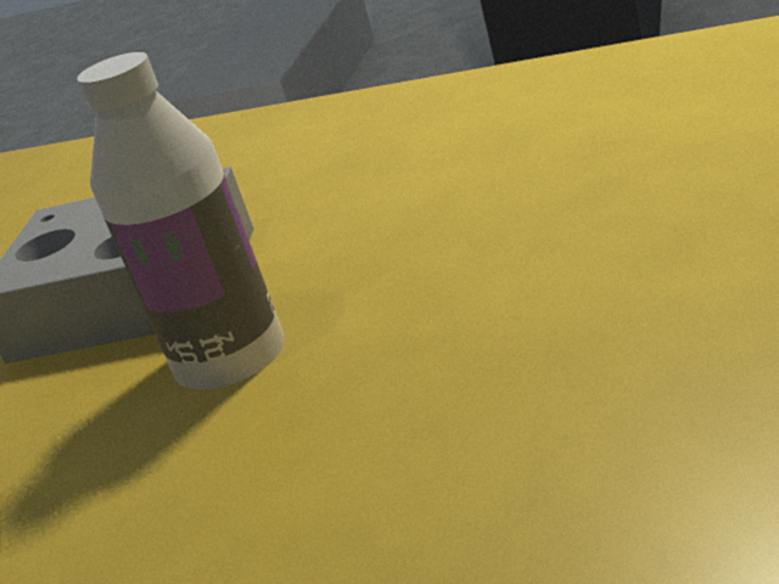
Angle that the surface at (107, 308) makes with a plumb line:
0°
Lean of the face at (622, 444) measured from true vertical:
90°
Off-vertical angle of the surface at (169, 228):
0°
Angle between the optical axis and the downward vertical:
61°
